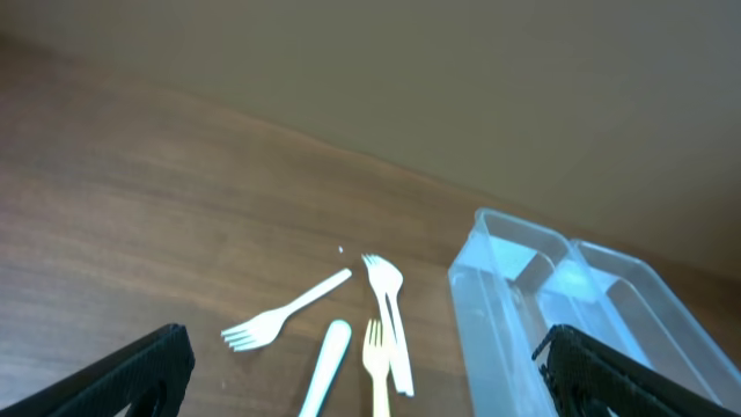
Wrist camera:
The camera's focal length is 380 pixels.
Input: How far away along the pointing direction is the white fork seen at x=384, y=276 from the gripper fingertips (cm)? Round it.
Output: approx. 28 cm
Input: Is the white fork seen at x=384, y=276 on the left or right of the gripper as seen in the photo?
Output: right
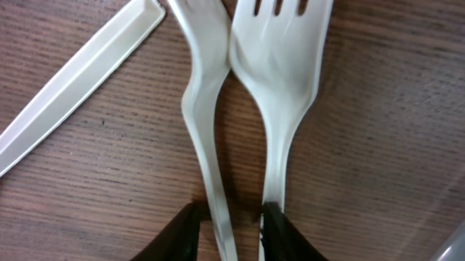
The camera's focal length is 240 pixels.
Input: Is the white fork seen at x=277, y=42 on the left or right of the gripper as seen in the photo?
Output: right
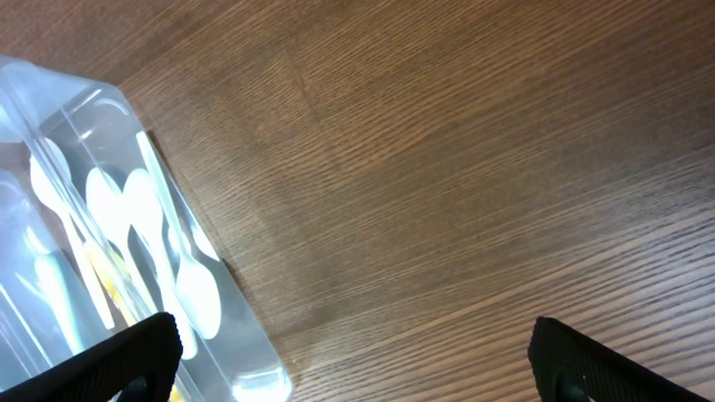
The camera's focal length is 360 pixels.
Input: Is the white spoon seen at x=142, y=204 on the left or right of the gripper as seen in the photo?
Output: left
